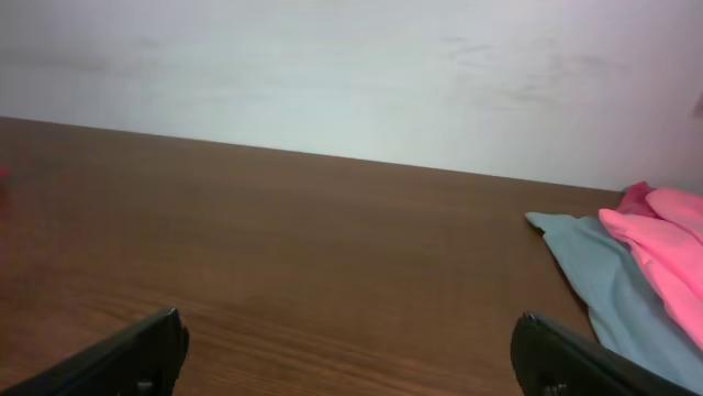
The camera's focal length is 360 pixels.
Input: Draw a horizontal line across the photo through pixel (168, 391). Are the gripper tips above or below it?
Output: above
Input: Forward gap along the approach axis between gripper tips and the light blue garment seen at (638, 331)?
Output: 157 mm
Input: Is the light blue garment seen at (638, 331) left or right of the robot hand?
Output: right
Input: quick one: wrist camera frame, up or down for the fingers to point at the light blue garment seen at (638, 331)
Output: down
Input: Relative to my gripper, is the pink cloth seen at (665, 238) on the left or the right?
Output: right
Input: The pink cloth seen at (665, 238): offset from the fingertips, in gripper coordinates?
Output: right 342 mm; down 129 mm; forward 261 mm
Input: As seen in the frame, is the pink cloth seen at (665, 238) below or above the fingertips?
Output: above
